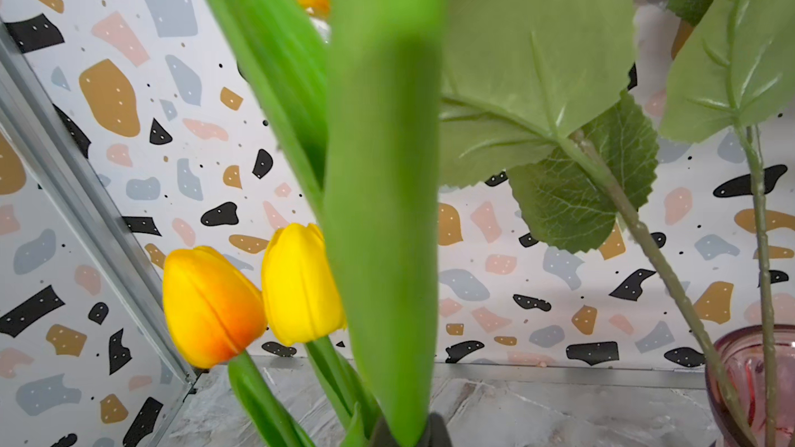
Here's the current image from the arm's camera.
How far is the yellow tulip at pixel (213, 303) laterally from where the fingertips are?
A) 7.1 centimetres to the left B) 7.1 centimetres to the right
A
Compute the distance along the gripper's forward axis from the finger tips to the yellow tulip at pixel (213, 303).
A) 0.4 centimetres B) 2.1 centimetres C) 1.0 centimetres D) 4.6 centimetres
D
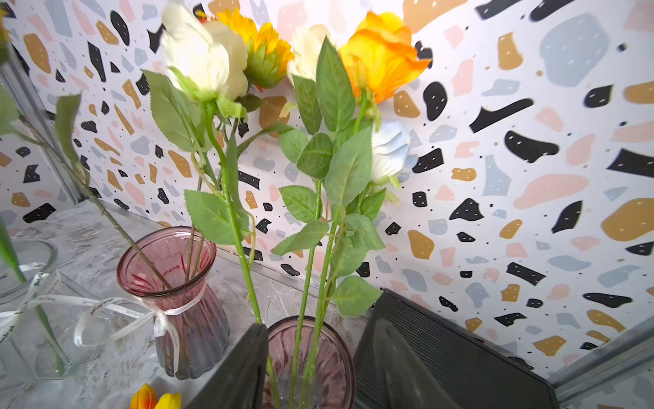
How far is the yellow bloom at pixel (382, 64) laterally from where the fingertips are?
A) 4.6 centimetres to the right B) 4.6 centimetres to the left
A
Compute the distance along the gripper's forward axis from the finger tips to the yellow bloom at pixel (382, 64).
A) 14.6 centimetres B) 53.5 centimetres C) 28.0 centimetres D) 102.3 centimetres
A
